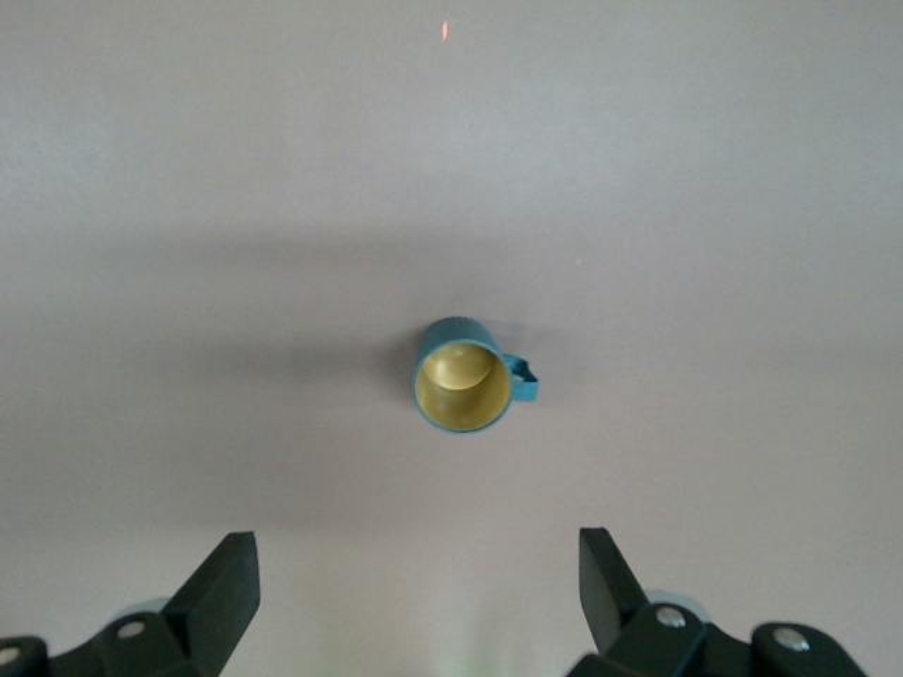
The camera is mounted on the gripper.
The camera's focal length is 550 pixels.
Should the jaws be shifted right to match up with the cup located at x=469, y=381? Yep
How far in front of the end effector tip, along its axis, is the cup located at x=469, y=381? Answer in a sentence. Measured along the approach axis, the fingertips are short of the cup located at x=469, y=381 by 0.369 m.
